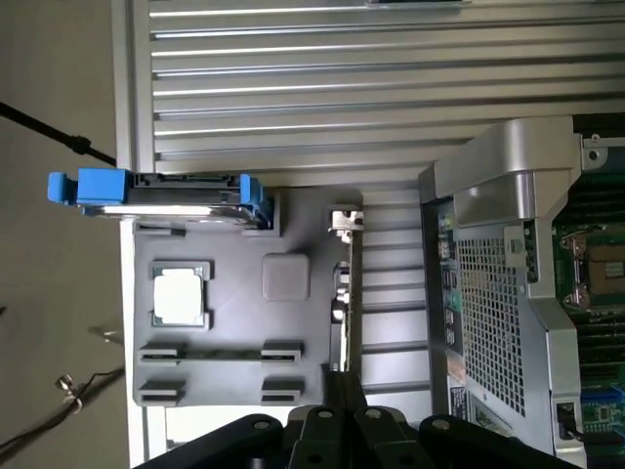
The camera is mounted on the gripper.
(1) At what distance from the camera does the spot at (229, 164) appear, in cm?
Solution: About 37.7 centimetres
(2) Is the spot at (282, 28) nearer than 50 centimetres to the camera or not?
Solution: Yes
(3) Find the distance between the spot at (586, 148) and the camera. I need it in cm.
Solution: About 21.1 centimetres
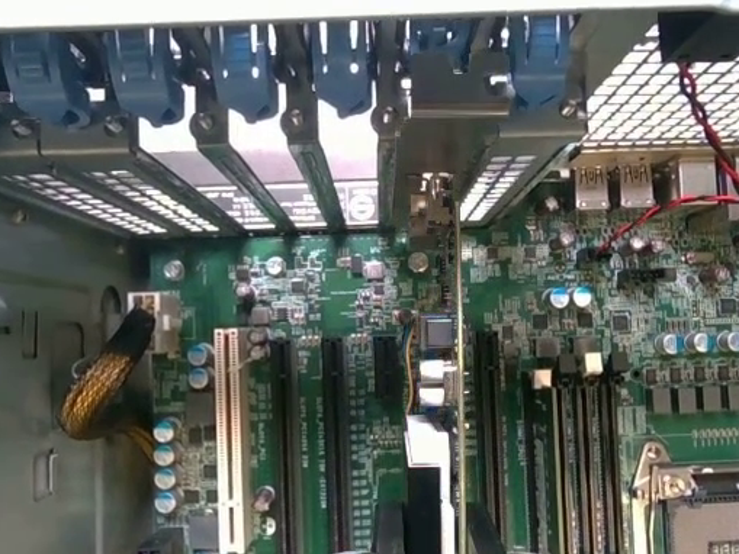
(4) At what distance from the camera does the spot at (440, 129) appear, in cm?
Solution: About 13.0 centimetres
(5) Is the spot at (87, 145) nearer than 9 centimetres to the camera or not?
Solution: No
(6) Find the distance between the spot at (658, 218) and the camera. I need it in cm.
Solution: About 23.4 centimetres
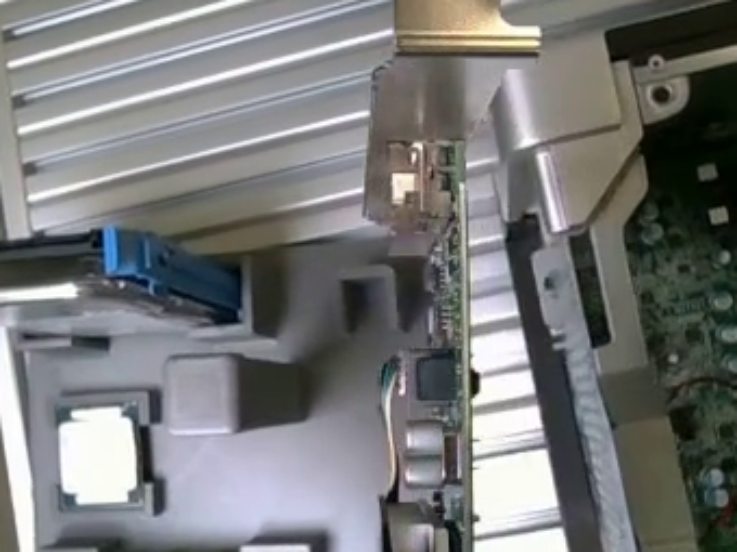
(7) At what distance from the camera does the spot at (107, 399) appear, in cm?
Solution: About 44.6 centimetres
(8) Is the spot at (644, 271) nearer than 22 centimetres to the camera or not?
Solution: No
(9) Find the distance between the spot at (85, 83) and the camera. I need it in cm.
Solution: About 48.9 centimetres
